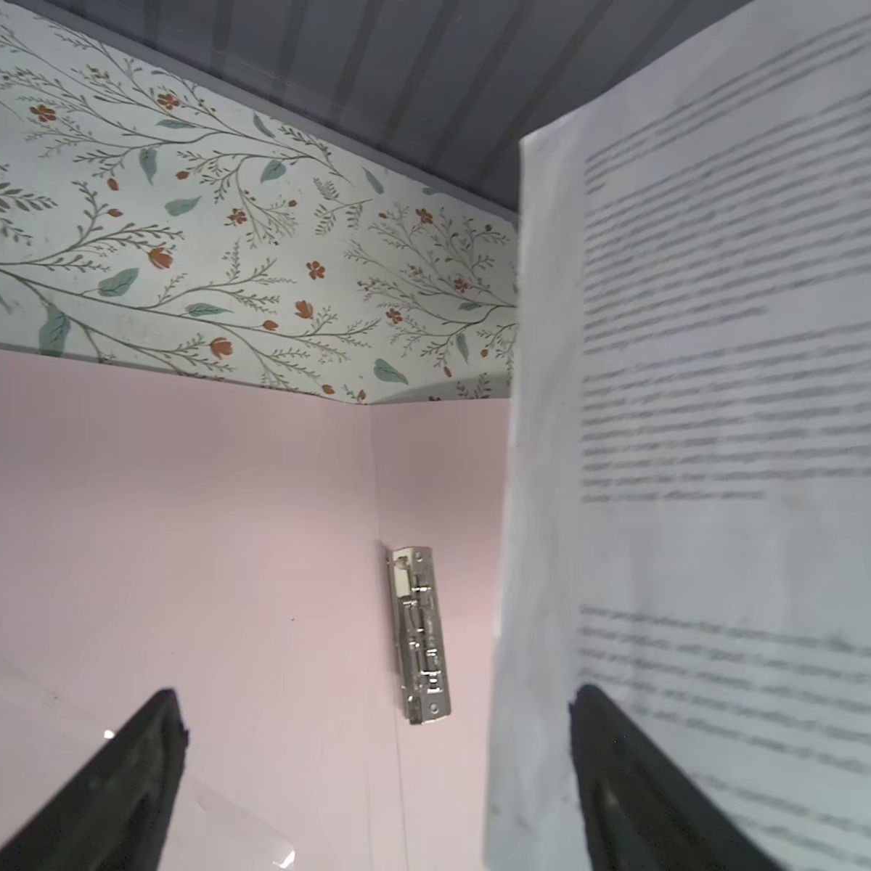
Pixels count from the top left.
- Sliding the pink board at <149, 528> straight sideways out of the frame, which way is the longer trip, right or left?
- Right
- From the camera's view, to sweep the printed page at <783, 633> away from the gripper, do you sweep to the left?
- No
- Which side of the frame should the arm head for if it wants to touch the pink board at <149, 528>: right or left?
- Left
